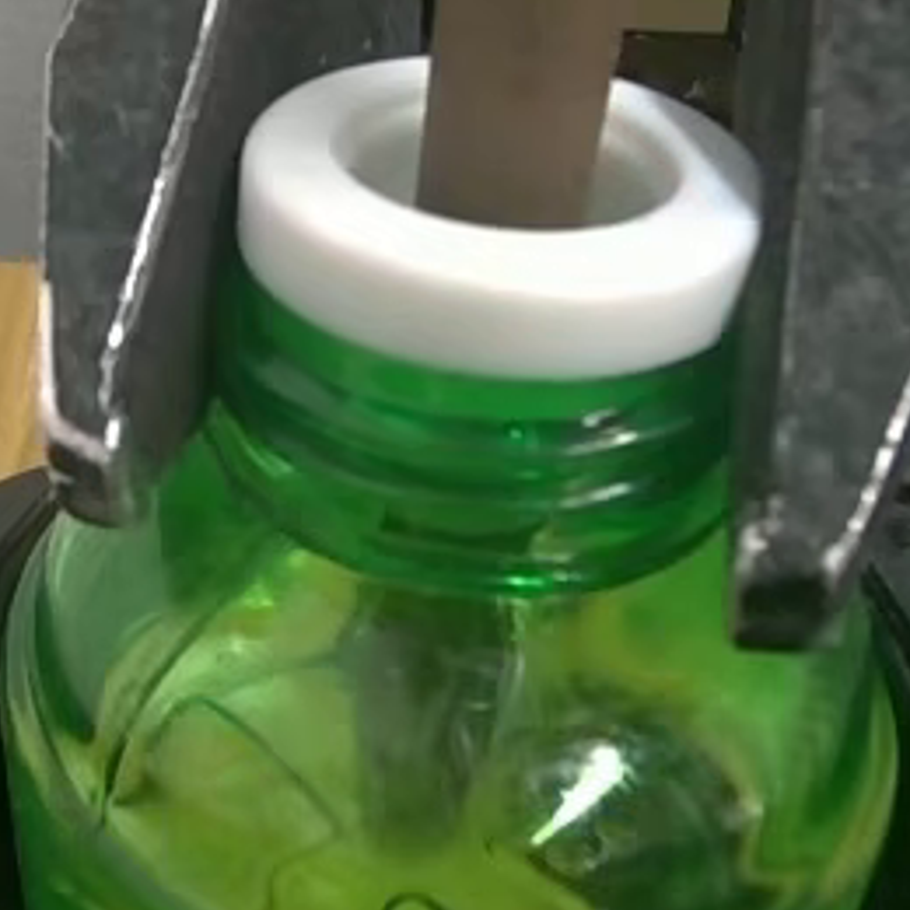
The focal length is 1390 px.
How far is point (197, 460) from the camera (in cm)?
6.5
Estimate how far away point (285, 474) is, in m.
0.061
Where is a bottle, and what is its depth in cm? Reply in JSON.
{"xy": [449, 869], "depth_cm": 6.1}
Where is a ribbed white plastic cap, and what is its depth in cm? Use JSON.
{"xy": [628, 292], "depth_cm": 5.4}
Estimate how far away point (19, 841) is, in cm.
6.8
